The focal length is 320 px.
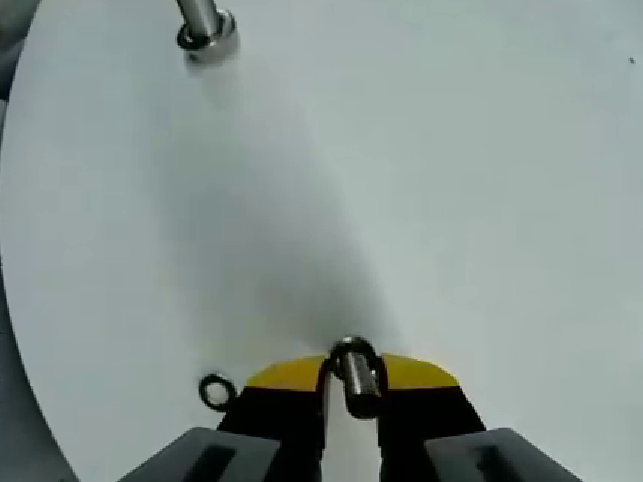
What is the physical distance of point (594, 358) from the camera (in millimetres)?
126

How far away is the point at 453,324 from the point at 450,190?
0.06 meters

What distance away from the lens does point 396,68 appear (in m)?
0.16

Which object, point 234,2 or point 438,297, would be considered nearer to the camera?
point 438,297

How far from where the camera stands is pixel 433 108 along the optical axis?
152mm

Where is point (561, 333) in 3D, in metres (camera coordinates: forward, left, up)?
(0.130, -0.128, -0.053)

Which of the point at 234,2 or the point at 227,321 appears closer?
the point at 227,321

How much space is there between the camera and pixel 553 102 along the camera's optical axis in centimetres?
15.2

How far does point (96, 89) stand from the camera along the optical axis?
0.16 m

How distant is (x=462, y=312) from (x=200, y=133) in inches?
6.27

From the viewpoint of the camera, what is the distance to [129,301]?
5.51 inches

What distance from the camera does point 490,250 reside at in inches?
5.48

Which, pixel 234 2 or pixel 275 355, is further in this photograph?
pixel 234 2

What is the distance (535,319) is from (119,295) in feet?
0.71

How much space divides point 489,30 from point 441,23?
0.125 ft

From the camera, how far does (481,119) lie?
15.1cm

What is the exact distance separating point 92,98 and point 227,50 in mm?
105

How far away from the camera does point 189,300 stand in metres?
0.14

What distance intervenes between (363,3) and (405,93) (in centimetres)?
8.2

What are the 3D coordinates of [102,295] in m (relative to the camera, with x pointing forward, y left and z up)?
(0.141, 0.119, -0.032)

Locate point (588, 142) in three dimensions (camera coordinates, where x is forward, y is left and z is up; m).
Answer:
(0.147, -0.177, 0.062)
